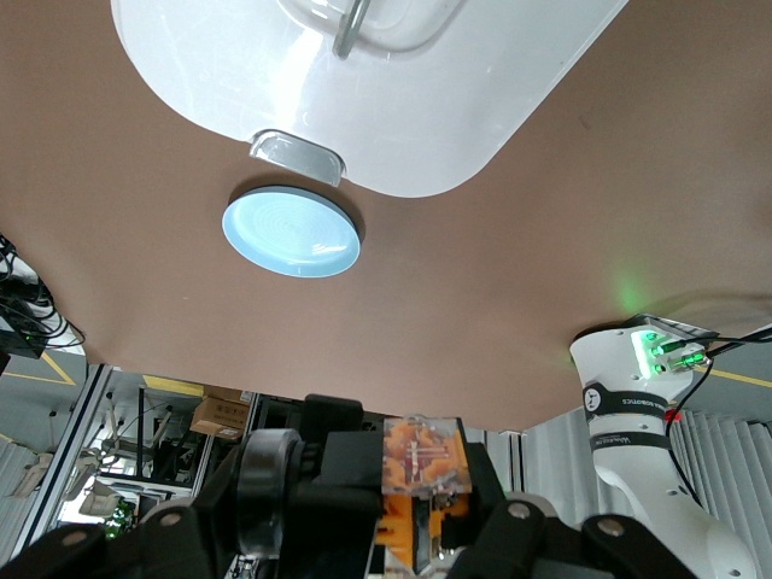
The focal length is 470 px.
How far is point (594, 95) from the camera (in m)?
0.433
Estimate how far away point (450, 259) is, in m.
0.675
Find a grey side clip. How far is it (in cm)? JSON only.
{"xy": [296, 155], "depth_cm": 32.0}
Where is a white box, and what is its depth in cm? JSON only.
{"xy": [398, 97], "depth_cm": 27.7}
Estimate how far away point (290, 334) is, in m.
0.938
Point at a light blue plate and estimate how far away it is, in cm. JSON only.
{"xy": [292, 232], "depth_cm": 64.2}
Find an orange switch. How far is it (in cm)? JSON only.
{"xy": [420, 484], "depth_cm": 11.9}
